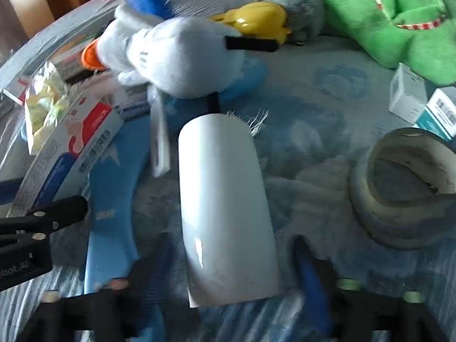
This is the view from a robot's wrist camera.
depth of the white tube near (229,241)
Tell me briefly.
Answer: I'd say 0.093 meters.
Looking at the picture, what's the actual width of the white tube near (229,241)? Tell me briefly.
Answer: Around 0.040 meters, I'd say.
